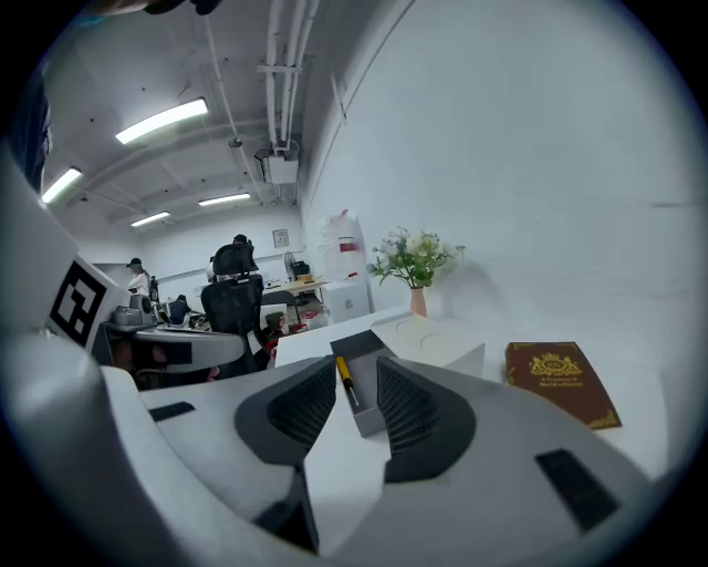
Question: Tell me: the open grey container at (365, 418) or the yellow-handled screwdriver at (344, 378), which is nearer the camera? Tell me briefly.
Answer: I'd say the open grey container.

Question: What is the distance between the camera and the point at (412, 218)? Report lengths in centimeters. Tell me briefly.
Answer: 68cm, roughly.

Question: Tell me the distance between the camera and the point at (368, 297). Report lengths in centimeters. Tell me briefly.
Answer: 129cm, roughly.

